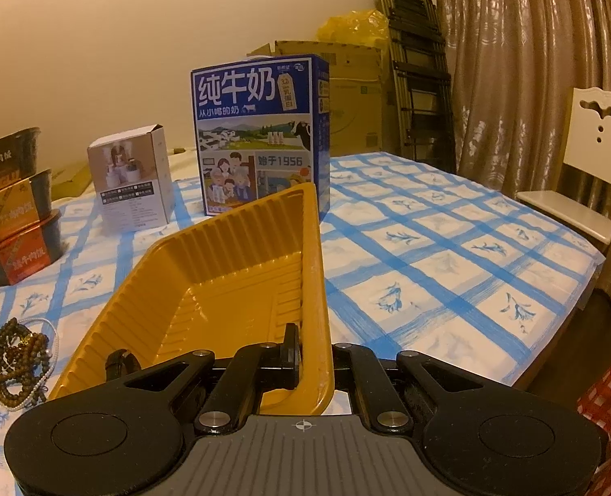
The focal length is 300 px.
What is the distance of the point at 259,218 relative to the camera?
0.293 metres

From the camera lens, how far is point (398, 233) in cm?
47.2

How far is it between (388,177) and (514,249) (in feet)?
1.365

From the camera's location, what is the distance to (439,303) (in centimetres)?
31.4

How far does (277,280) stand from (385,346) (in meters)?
0.117

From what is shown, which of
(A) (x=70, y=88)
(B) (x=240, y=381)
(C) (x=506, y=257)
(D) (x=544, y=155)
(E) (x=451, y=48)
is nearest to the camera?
(B) (x=240, y=381)

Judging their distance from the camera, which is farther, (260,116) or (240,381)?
(260,116)

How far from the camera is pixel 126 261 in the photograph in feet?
1.372

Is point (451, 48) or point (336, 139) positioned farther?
point (451, 48)

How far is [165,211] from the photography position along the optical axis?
1.716 feet

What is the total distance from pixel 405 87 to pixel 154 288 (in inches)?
60.83

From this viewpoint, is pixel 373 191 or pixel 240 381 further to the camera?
pixel 373 191

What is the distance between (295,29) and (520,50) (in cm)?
114.3

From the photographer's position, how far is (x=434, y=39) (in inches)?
55.06

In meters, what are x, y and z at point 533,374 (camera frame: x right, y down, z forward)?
(0.243, 0.132, 0.234)

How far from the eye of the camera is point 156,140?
1.578ft

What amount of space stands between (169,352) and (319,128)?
0.367 m

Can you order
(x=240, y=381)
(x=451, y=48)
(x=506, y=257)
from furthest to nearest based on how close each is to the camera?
(x=451, y=48) > (x=506, y=257) > (x=240, y=381)

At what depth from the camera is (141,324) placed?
24.9 centimetres

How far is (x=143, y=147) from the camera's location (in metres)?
0.458

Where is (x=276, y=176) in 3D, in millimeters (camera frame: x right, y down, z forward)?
(-47, -117, 488)

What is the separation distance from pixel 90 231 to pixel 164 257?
1.212 feet

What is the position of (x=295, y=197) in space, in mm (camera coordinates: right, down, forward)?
(-10, -47, 281)
